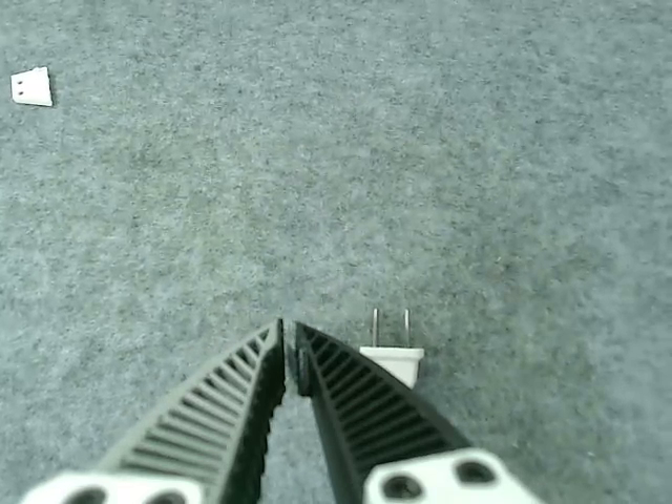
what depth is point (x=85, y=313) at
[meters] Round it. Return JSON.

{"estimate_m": 0.19}

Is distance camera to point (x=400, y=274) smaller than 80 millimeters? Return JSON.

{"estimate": false}

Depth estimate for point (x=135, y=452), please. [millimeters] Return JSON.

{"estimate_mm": 84}

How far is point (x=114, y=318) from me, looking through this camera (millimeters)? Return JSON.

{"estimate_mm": 188}

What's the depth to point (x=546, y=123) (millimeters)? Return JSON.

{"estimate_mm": 225}

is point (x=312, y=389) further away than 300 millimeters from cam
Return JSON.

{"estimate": false}

